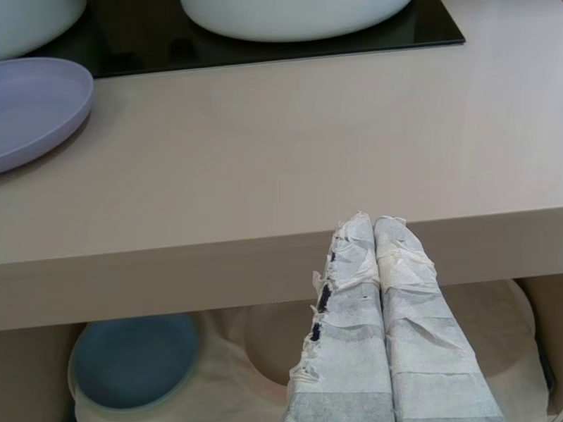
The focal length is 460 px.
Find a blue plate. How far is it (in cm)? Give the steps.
Location: (134, 353)
Opposite edges: (72, 370), (197, 357)
Apparent size = √((197 − 72)² + (370 − 357)²) = 126 px
Real size ≈ 19.7 cm
Distance = focal length × real size ÷ apparent size = 460 × 19.7 ÷ 126 = 71.9 cm
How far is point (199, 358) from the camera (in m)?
0.731
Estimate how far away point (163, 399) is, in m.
0.685
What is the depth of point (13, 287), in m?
0.355
